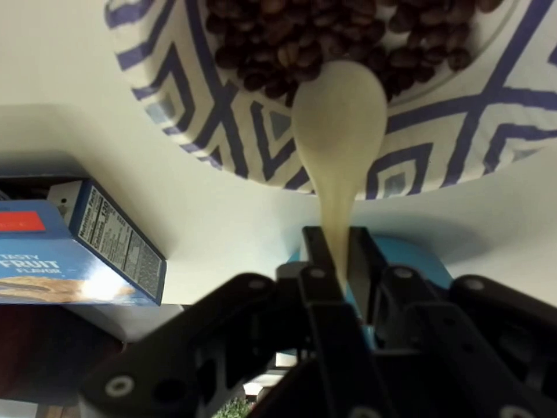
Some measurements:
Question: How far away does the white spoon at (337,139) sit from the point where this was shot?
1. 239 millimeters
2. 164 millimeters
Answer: 2

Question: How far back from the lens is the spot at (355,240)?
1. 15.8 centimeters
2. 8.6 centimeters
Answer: 1

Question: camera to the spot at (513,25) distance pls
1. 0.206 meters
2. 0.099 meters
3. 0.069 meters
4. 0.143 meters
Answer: 4

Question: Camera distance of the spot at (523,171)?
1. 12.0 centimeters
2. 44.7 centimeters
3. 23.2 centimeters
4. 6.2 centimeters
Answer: 3

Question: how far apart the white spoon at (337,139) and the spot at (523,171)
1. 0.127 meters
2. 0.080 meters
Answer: 1

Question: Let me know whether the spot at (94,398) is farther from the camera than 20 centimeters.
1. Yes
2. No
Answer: 2

